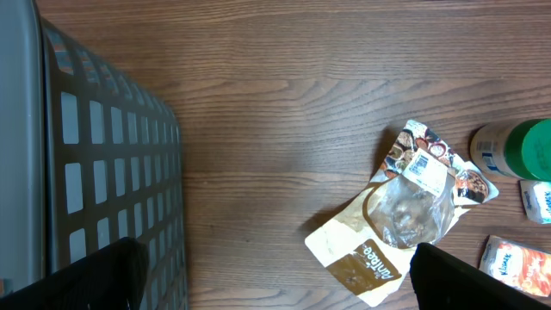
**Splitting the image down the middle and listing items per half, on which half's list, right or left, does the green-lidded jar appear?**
Right

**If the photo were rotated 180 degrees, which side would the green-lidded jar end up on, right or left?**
Left

